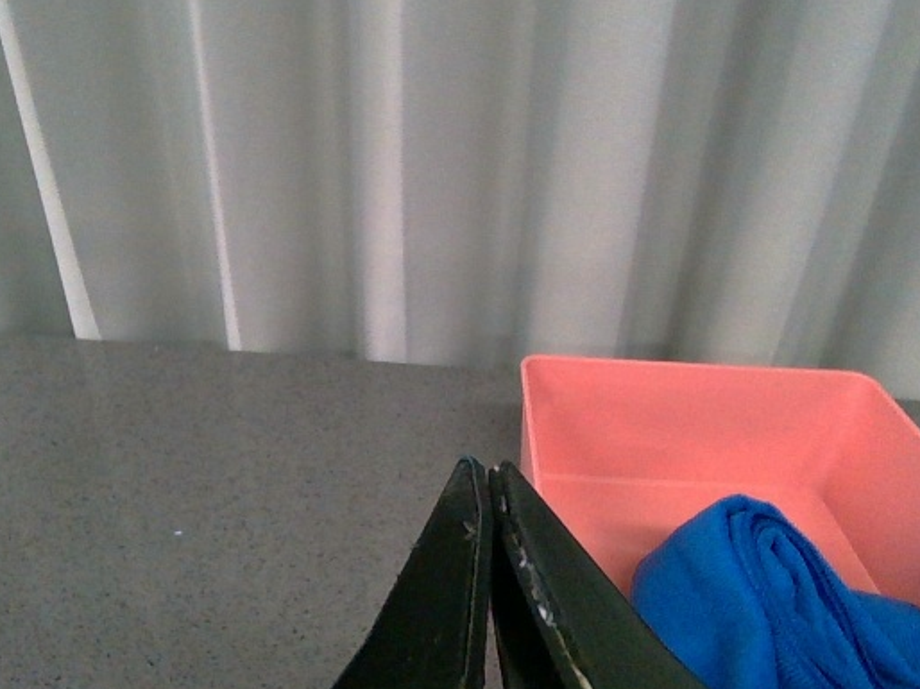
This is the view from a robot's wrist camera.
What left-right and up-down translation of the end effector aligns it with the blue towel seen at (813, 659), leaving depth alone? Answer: 176 mm right and 226 mm down.
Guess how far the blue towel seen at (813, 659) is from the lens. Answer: Roughly 322 mm.
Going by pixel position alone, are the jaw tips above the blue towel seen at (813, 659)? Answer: Yes.
